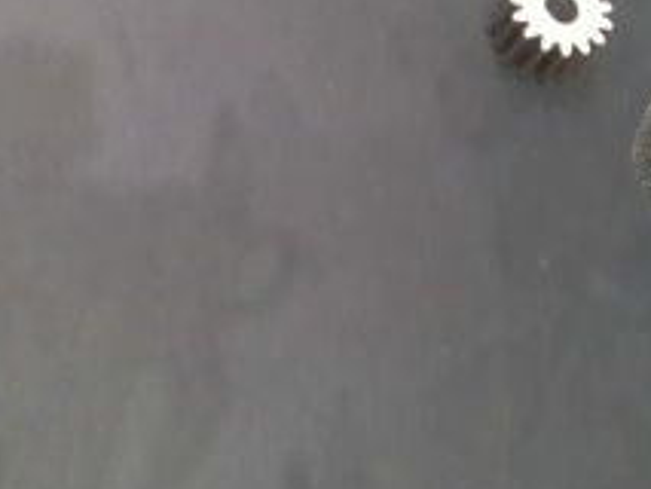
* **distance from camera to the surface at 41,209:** 0.363 meters.
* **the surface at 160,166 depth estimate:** 0.377 meters.
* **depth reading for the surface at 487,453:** 0.377 meters.
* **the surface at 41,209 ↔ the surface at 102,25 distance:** 0.081 meters.
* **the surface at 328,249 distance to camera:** 0.384 meters.
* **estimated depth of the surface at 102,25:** 0.387 meters.
